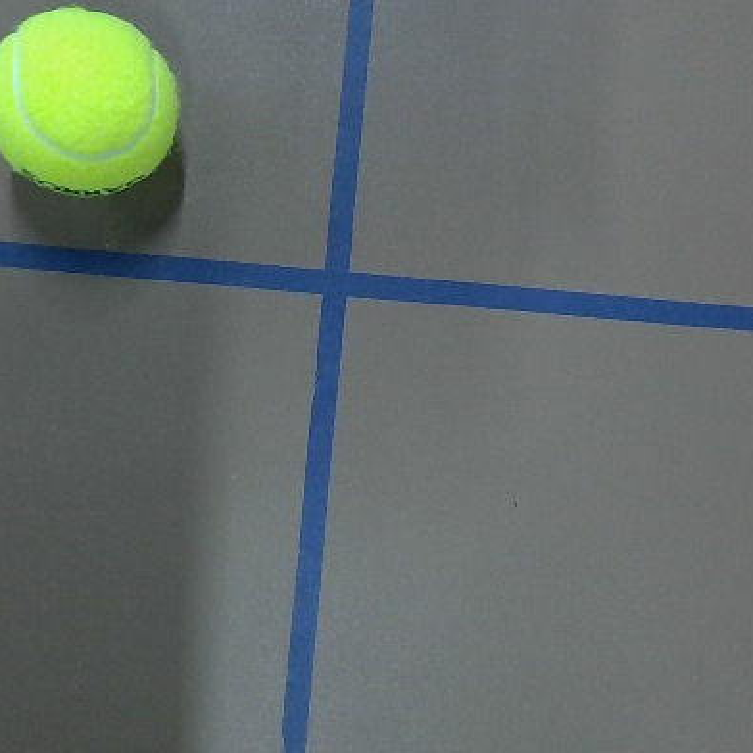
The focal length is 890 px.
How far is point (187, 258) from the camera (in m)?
0.362
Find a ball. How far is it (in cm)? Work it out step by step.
Pixel: (79, 91)
Edge pixels: (10, 34), (148, 172)
Size in pixels = sqrt((148 - 10)**2 + (172 - 34)**2) = 195 px
Physical size ~ 6.6 cm
Distance = focal length * physical size / size in pixels = 890 * 6.6 / 195 = 30.1 cm
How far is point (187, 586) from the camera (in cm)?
35.6
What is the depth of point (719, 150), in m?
0.377
